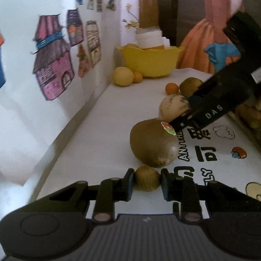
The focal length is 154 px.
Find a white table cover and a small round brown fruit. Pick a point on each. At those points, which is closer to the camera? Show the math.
White table cover: at (206, 155), depth ≈ 20.2 cm
Small round brown fruit: at (147, 178), depth ≈ 13.6 cm
Compare the depths: 13.6 < 20.2
Closer: small round brown fruit
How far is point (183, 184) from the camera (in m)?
0.095
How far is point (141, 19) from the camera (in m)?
0.462
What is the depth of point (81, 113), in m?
0.260
